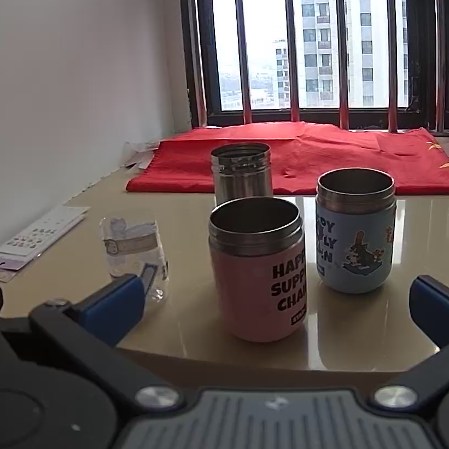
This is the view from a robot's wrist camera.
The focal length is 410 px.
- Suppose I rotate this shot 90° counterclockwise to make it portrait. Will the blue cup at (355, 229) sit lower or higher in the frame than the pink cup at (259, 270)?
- higher
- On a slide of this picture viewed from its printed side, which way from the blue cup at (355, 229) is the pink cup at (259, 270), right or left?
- left
